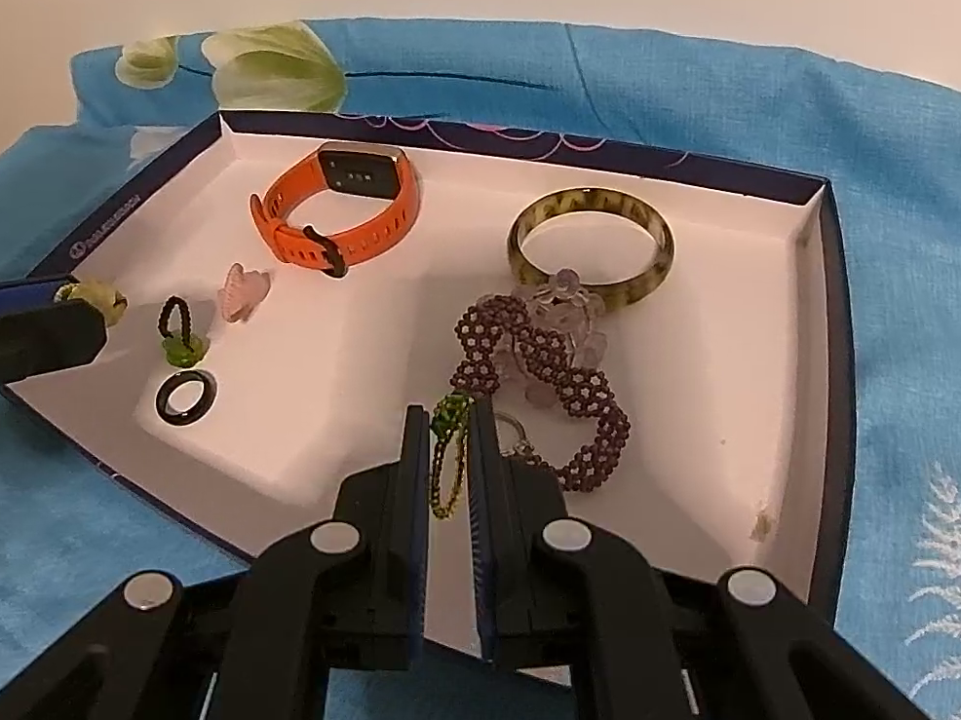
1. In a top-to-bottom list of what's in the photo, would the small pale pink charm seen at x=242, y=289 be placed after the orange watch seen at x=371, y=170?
yes
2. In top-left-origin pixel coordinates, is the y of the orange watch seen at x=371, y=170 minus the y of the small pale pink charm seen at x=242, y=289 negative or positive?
negative
